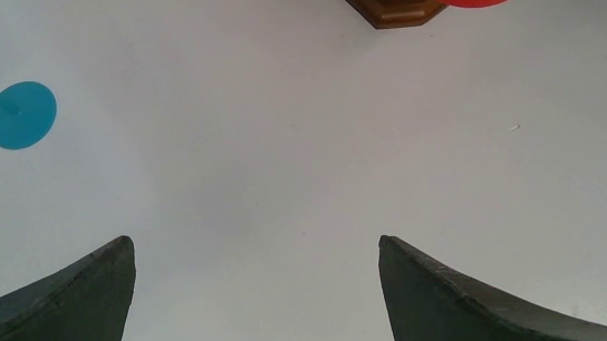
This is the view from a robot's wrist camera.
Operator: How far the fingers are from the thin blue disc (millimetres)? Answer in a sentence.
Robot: Distance is 378 mm.
